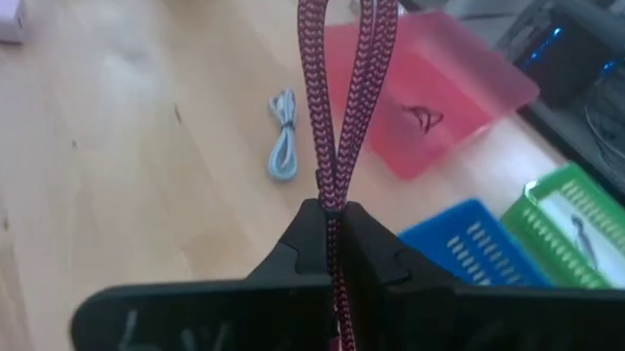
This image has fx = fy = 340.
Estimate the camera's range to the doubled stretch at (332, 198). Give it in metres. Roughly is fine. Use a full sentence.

Measured from the camera, the doubled stretch at (332, 198) is 0.10 m away.

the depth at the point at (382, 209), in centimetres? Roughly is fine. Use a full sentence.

In this image, the depth of the point at (382, 209) is roughly 33 cm.

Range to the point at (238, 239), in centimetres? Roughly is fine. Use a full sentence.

The depth of the point at (238, 239) is 27 cm.

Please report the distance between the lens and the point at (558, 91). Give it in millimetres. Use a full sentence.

The point at (558, 91) appears at a camera distance of 2700 mm.

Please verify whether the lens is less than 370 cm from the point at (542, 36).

yep

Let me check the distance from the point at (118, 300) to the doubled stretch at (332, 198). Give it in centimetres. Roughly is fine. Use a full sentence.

In the real scene, the point at (118, 300) and the doubled stretch at (332, 198) are separated by 7 cm, point to point.

